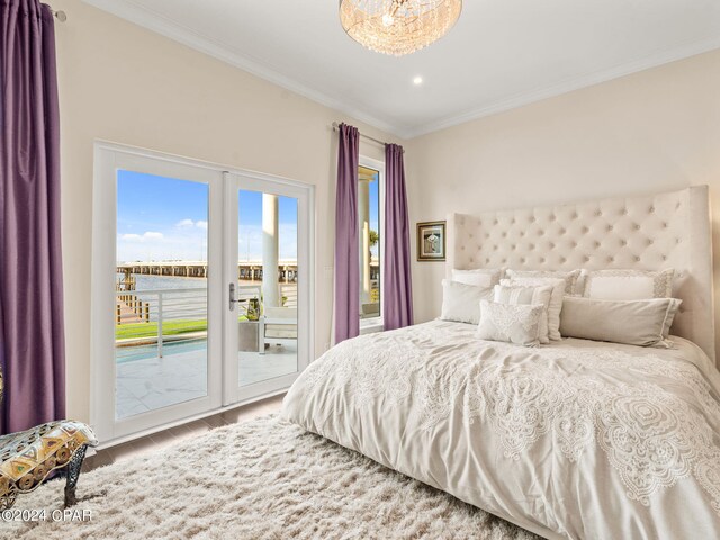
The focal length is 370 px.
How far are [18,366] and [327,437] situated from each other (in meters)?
1.73

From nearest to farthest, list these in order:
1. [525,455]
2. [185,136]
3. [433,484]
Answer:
[525,455] < [433,484] < [185,136]

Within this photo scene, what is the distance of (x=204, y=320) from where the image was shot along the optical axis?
2967mm

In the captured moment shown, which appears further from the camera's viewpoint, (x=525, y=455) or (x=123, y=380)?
(x=123, y=380)

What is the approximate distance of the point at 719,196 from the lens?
2.76 metres

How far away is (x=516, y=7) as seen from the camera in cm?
247

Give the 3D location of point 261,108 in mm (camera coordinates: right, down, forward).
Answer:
(-867, -1421, 3264)

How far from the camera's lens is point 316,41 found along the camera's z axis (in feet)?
9.36

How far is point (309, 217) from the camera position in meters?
3.72

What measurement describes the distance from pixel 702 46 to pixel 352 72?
8.91 feet

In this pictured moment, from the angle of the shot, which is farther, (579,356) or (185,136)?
(185,136)

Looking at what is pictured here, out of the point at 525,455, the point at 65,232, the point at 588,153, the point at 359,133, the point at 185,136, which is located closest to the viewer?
the point at 525,455

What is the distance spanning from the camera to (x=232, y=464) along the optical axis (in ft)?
6.95

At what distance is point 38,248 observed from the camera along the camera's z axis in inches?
80.8

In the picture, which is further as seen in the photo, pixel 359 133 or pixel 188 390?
pixel 359 133

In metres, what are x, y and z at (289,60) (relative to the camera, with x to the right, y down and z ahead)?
(-0.59, -1.77, 3.12)

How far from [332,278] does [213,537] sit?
2532 mm

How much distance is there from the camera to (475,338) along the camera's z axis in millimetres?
2559

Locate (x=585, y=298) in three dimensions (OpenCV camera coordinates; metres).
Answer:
(1.66, 0.21, 2.73)

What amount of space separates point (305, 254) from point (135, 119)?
176 cm

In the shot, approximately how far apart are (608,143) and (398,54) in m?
2.23

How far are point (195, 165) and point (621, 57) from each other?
356 cm

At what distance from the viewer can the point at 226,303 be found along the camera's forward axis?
10.0 ft
